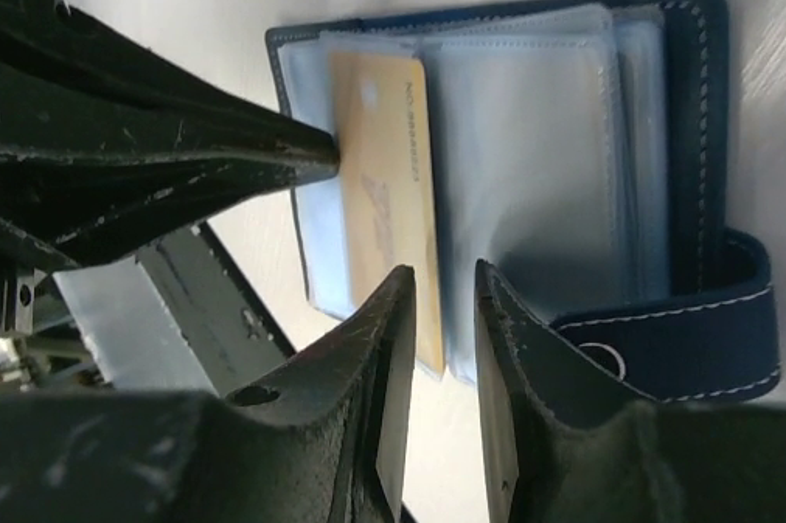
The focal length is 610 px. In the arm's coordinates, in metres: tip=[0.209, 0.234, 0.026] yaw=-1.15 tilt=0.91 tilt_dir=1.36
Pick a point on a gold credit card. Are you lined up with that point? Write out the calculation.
Gold credit card: pixel (379, 89)
Going straight down, the gripper lands at: (475, 262)
Error right in the image ≈ -0.034 m
Error up in the image ≈ 0.039 m
Image right, in the arm's axes = (cos(yaw), sin(yaw)) = (cos(-1.15), sin(-1.15)) = (0.408, -0.913)
Image up, in the arm's axes = (-sin(yaw), cos(yaw)) = (0.913, 0.408)
Move = error right · image right + error up · image up = -0.034 · (0.408, -0.913) + 0.039 · (0.913, 0.408) = (0.022, 0.047) m
Goal = tip + move = (0.209, 0.234) + (0.022, 0.047) = (0.231, 0.281) m
Distance to move = √(0.022² + 0.047²) = 0.052 m
Lined up (within 0.02 m)? 0.052 ≥ 0.02, so no
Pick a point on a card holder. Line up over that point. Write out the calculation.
Card holder: pixel (704, 343)
Going straight down, the gripper lands at: (475, 262)
Error right in the image ≈ 0.064 m
Error up in the image ≈ 0.013 m, after correcting for the viewing angle (in raw pixels, the point is below the landing spot)
Image right, in the arm's axes = (cos(yaw), sin(yaw)) = (cos(-1.15), sin(-1.15)) = (0.408, -0.913)
Image up, in the arm's axes = (-sin(yaw), cos(yaw)) = (0.913, 0.408)
Move = error right · image right + error up · image up = 0.064 · (0.408, -0.913) + 0.013 · (0.913, 0.408) = (0.038, -0.053) m
Goal = tip + move = (0.209, 0.234) + (0.038, -0.053) = (0.247, 0.181) m
Distance to move = √(0.038² + (-0.053)²) = 0.065 m
Lined up before moving (within 0.02 m)? 0.065 ≥ 0.02, so no
